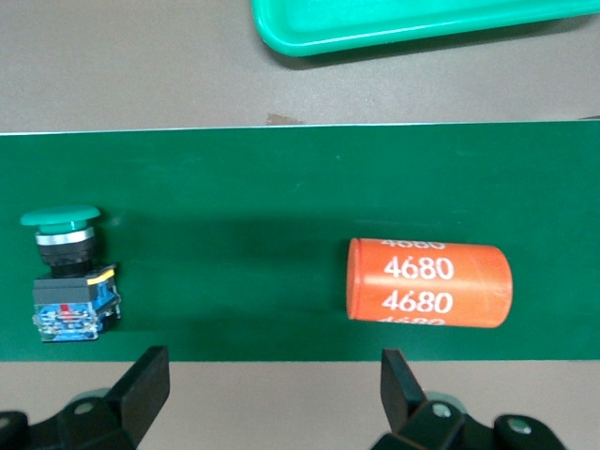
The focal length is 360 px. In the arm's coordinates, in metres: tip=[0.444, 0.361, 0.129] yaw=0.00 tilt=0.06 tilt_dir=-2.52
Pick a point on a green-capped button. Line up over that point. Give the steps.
Green-capped button: at (61, 219)
Spot straight below the gripper: (289, 305)
Error right in the image ≈ -0.127 m
Error up in the image ≈ 0.059 m
Image right, in the arm's axes = (cos(yaw), sin(yaw)) = (cos(0.00), sin(0.00)) = (1.000, 0.000)
Image up, in the arm's axes = (-sin(yaw), cos(yaw)) = (0.000, 1.000)
Move = error right × image right + error up × image up = -0.127 × (1.000, 0.000) + 0.059 × (0.000, 1.000) = (-0.127, 0.059) m
Target = tip + move = (0.444, 0.361) + (-0.127, 0.059) = (0.317, 0.420) m
Distance to move = √((-0.127)² + 0.059²) = 0.140 m
Lined up before moving (within 0.02 m)? 0.140 ≥ 0.02, so no
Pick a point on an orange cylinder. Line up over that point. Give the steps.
Orange cylinder: at (400, 281)
Spot straight below the gripper: (289, 305)
Error right in the image ≈ 0.047 m
Error up in the image ≈ 0.045 m
Image right, in the arm's axes = (cos(yaw), sin(yaw)) = (cos(0.00), sin(0.00)) = (1.000, 0.000)
Image up, in the arm's axes = (-sin(yaw), cos(yaw)) = (0.000, 1.000)
Move = error right × image right + error up × image up = 0.047 × (1.000, 0.000) + 0.045 × (0.000, 1.000) = (0.047, 0.045) m
Target = tip + move = (0.444, 0.361) + (0.047, 0.045) = (0.491, 0.406) m
Distance to move = √(0.047² + 0.045²) = 0.065 m
Lined up before moving (within 0.02 m)? 0.065 ≥ 0.02, so no
